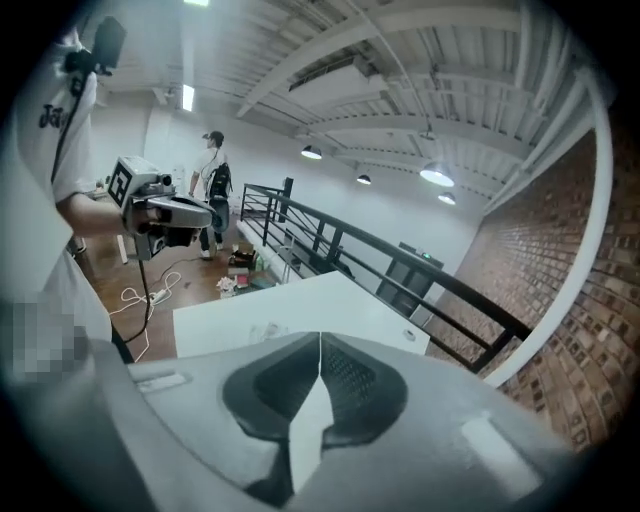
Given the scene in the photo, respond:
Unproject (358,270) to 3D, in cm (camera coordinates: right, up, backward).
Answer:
(164.4, -55.5, -680.0)

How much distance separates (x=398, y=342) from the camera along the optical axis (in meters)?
0.506

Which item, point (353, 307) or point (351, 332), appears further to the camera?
point (353, 307)

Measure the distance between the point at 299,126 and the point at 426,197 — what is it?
497.1 cm

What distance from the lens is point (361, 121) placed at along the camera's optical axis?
2.436 meters

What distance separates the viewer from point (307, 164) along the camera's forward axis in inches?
192.06

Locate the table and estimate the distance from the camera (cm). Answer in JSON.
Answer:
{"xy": [331, 294], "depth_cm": 69.1}

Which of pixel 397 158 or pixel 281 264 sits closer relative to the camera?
pixel 281 264

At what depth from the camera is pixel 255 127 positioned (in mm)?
3318

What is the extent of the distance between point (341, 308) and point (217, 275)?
178.1 centimetres

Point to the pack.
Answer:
[267, 332]

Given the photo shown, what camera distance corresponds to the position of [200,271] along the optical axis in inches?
64.18

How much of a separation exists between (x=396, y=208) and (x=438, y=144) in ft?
10.776

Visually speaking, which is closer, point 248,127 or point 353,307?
point 353,307

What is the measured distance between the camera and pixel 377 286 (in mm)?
6445

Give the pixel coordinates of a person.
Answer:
(207, 165)

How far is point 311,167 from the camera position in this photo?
16.509 feet

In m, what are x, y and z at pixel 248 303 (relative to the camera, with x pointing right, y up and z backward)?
(-0.267, -0.163, -0.501)

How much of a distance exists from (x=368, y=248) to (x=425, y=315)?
3606mm

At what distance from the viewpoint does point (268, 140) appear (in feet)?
12.259
